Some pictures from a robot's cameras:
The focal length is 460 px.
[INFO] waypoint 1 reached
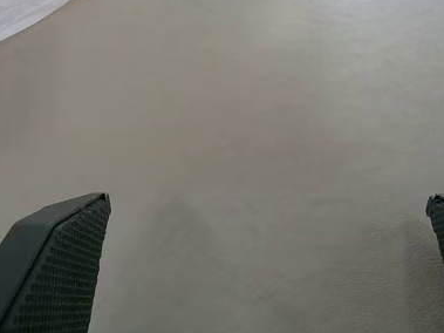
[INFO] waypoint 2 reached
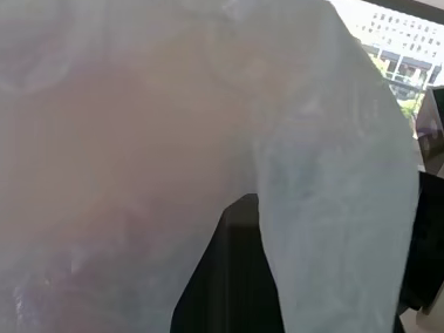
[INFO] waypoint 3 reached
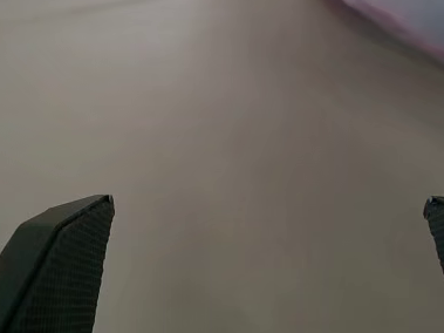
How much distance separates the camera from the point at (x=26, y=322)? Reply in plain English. Somewhere near 61 mm.
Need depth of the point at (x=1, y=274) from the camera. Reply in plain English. Somewhere near 65 mm.
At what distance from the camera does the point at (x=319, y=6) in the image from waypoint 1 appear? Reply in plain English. The point at (x=319, y=6) in the image from waypoint 1 sits about 173 mm away.
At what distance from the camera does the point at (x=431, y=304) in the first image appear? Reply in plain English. The camera is 98 mm from the point at (x=431, y=304) in the first image.
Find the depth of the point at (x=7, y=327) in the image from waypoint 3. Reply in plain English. Approximately 58 mm.
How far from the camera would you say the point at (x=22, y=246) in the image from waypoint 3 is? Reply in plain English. About 70 mm from the camera.
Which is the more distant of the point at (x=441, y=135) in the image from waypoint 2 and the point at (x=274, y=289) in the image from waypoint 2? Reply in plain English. That's the point at (x=441, y=135) in the image from waypoint 2.
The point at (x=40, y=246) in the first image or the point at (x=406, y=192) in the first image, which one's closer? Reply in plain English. The point at (x=40, y=246) in the first image, by the look of it.
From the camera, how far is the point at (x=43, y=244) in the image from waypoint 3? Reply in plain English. 70 mm or so.
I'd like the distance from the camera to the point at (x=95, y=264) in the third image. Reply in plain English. Its depth is about 91 mm.
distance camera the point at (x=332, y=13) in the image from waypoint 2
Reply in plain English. About 104 mm.
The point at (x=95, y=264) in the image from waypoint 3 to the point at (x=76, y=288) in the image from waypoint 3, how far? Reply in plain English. 12 mm or so.
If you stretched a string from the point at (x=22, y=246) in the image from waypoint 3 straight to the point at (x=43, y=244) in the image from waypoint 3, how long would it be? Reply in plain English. Looks like 3 mm.
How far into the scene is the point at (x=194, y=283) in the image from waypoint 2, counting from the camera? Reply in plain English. About 70 mm.
